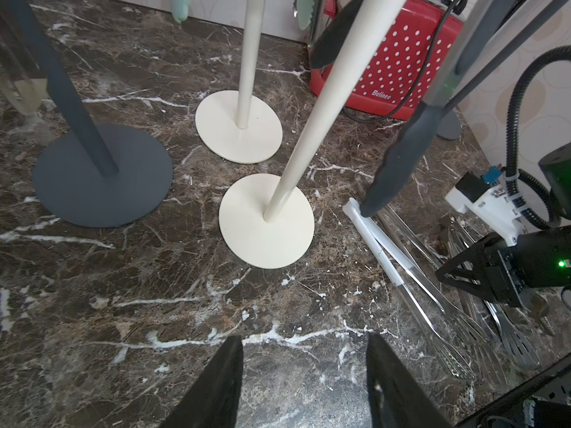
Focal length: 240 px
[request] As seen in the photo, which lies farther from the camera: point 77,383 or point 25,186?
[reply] I'd go with point 25,186.
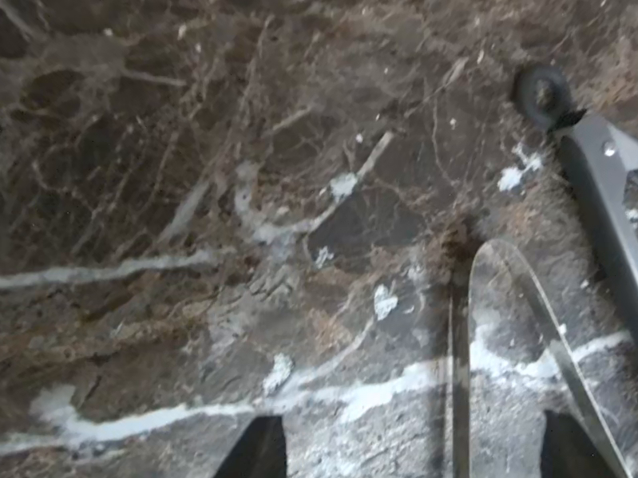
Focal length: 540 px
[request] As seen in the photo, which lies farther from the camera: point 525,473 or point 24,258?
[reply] I'd go with point 525,473.
